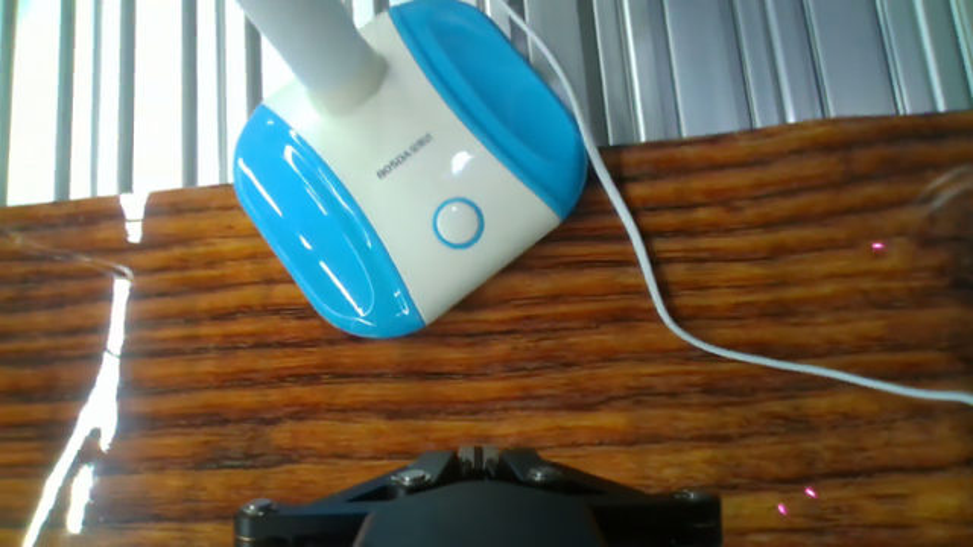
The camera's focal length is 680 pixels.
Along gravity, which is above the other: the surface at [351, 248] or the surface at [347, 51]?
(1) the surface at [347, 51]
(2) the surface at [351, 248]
1

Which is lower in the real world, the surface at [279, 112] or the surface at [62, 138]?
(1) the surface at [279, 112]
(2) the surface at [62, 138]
2

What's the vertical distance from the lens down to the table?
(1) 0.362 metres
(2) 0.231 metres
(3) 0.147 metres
1

